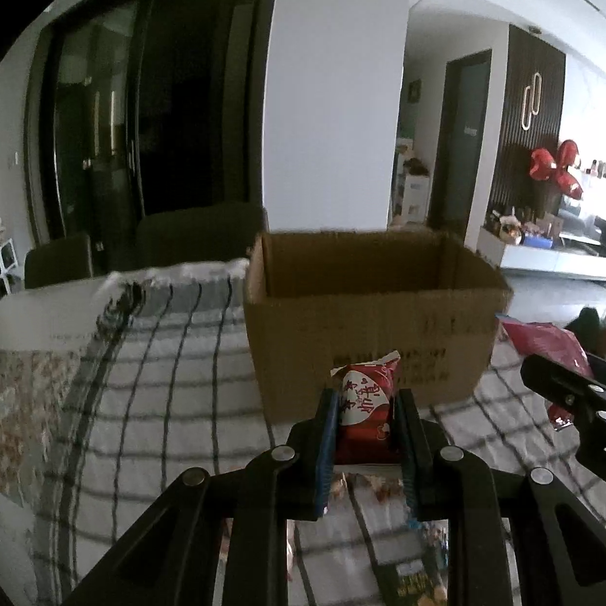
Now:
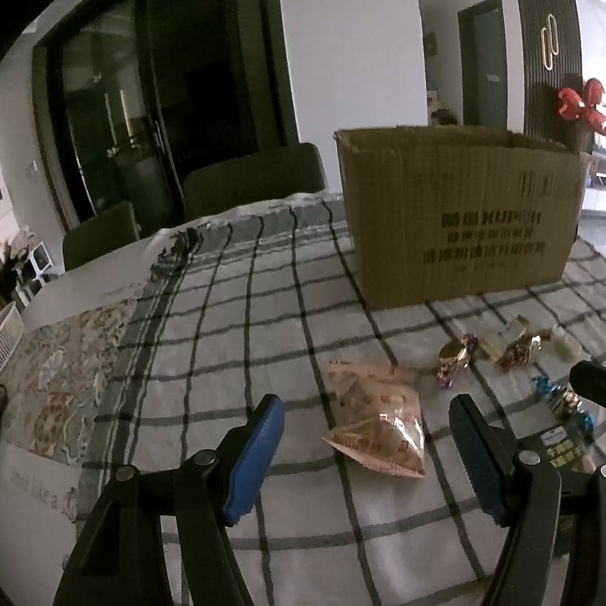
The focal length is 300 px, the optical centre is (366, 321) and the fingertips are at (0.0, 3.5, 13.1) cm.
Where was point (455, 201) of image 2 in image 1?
[347, 345]
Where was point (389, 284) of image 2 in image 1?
[285, 405]
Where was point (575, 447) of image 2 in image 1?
[429, 578]
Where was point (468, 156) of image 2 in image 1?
[363, 307]
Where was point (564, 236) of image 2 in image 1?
[473, 364]
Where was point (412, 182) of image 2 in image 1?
[301, 331]
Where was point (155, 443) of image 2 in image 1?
[92, 512]
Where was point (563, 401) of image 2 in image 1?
[428, 537]
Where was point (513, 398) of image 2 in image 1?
[383, 527]
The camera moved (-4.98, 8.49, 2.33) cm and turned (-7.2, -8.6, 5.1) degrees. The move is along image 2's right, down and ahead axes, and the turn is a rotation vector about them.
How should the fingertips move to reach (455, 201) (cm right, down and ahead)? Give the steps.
Match in image 1: (347, 345)
Lens distortion: too large to triangulate
Depth by eye ≈ 21.8 cm
Right of the camera ≈ 7.1 cm
Down from the camera ≈ -9.6 cm
Offset = (right, down, depth) - fingertips = (7.1, -9.6, 21.8) - (0.0, 3.5, 13.1) = (7.1, -13.1, 8.7) cm
If I closed now, would that point be between the fingertips? no
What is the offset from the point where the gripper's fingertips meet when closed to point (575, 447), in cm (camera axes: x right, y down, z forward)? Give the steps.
Match in image 1: (429, 578)
Lens distortion: too large to triangulate
Depth by eye ≈ 15.2 cm
Right of the camera ≈ 14.0 cm
Down from the camera ≈ 8.4 cm
Offset = (right, down, depth) - fingertips = (14.0, 8.4, 15.2) - (0.0, 3.5, 13.1) = (14.0, 4.9, 2.1) cm
If I closed now, would that point be between the fingertips? no
